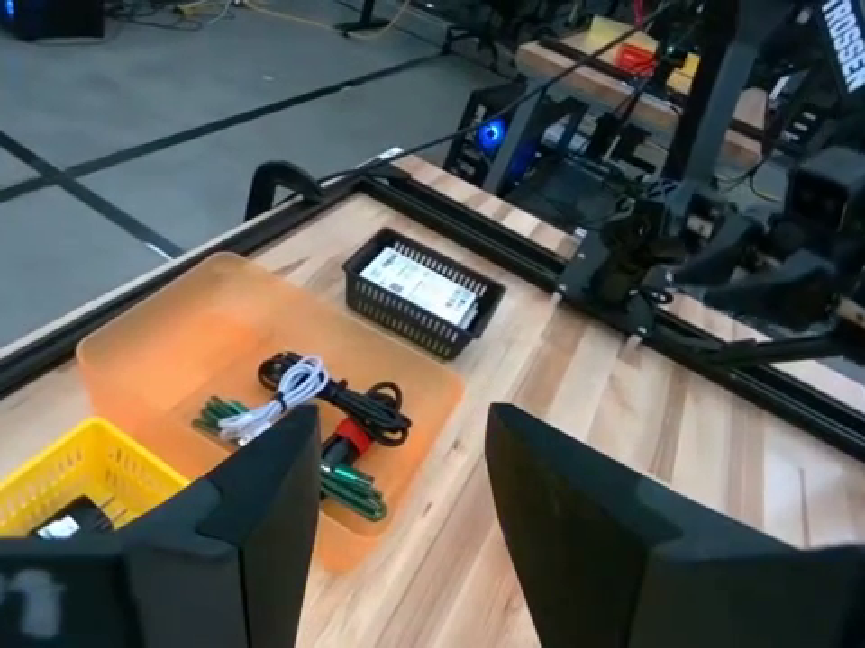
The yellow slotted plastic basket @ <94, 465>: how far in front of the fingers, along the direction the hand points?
Roughly 0.239 m.

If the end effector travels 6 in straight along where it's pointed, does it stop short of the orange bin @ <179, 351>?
yes

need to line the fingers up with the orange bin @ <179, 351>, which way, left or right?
Left!

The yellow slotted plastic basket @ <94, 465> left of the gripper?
yes

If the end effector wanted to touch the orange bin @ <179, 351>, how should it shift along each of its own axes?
Left: 0.170 m, then down: 0.140 m, then forward: 0.385 m.

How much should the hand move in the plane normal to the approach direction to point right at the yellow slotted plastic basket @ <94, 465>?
Left: 0.187 m, then down: 0.163 m.

